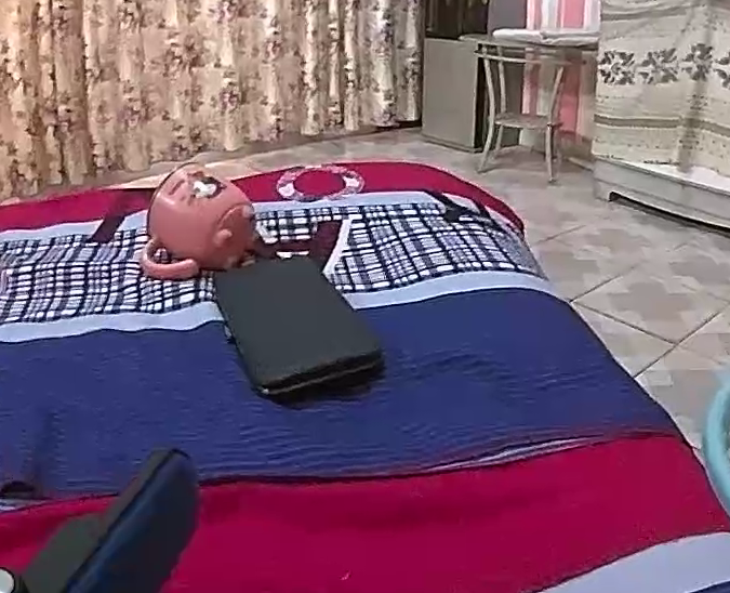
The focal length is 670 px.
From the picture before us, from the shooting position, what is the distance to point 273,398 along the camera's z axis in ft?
1.244

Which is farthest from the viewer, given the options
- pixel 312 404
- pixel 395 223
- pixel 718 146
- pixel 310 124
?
pixel 310 124

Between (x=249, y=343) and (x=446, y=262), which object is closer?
(x=249, y=343)

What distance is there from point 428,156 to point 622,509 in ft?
8.765

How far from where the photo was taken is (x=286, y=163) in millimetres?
2739

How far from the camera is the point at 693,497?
289 millimetres

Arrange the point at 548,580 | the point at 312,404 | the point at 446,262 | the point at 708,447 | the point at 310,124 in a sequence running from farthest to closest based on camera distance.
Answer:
the point at 310,124, the point at 446,262, the point at 312,404, the point at 708,447, the point at 548,580

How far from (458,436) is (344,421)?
0.063m

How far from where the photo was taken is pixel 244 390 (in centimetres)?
38.8

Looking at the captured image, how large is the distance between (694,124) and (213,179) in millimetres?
1835

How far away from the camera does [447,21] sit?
2899 mm

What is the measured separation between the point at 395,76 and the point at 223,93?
87.6cm

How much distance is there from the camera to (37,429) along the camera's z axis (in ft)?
1.159

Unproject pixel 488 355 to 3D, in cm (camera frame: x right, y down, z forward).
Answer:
(7.6, 3.7, 41.2)

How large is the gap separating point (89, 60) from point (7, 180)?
1.841 feet

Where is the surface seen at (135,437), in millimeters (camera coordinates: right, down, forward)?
(-128, 78, 350)

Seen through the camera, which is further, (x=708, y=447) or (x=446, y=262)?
(x=446, y=262)

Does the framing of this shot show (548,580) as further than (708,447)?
No

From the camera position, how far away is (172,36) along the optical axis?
2523 mm

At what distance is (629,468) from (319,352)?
19.0 cm

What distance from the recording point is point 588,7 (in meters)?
2.585

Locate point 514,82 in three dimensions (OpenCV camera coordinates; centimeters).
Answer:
(65.0, -95.0, 280.8)

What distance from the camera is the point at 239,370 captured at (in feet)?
1.343
